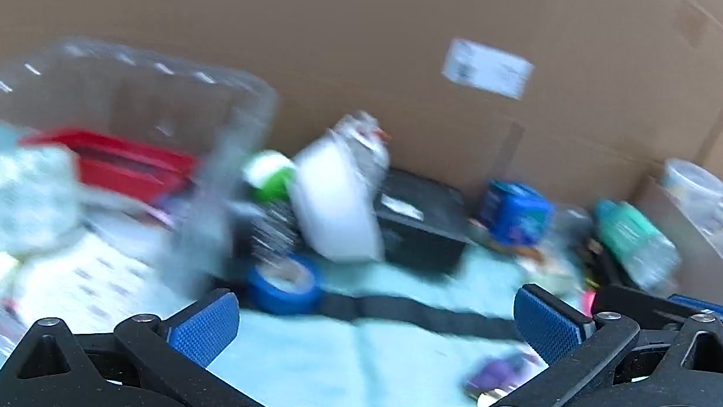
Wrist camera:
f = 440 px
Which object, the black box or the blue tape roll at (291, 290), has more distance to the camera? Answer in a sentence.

The black box is more distant.

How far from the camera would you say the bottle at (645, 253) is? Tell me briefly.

40.3 cm, roughly.

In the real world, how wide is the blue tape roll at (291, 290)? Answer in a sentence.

That'd be about 5.3 cm.

